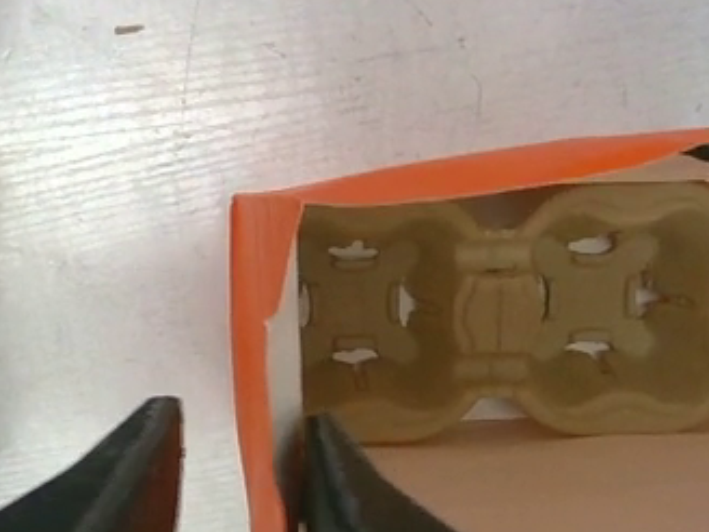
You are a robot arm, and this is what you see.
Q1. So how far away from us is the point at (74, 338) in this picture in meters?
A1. about 0.37 m

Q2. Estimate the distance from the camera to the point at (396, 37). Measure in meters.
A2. about 0.39 m

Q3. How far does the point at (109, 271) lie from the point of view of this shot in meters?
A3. about 0.37 m

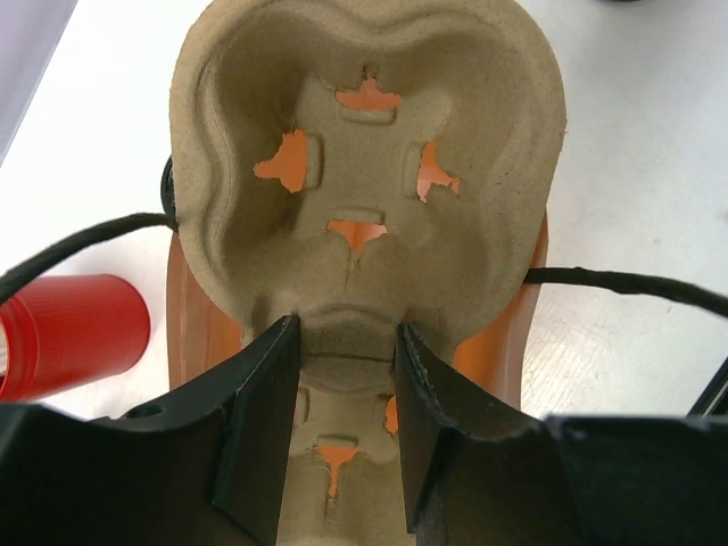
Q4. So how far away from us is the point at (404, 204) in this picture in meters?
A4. about 0.16 m

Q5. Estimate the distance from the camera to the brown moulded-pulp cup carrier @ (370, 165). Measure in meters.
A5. about 0.16 m

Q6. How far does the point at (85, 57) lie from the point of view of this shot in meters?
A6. about 0.46 m

